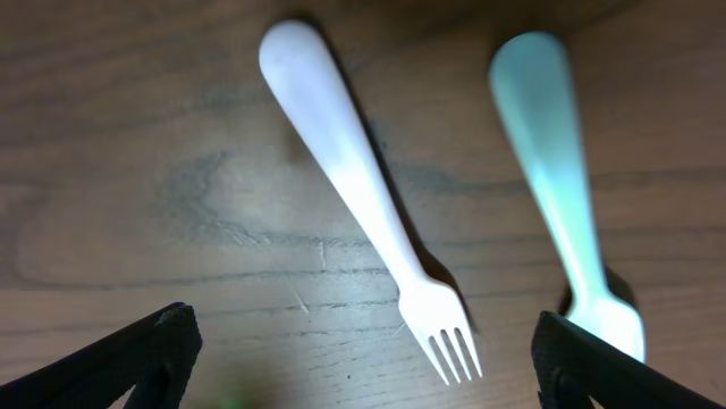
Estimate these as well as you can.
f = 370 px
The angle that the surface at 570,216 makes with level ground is 6 deg.
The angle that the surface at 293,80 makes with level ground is 7 deg.
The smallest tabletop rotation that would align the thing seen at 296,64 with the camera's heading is 29 deg.
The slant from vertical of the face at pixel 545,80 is 75 deg.
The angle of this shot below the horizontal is 64 deg.
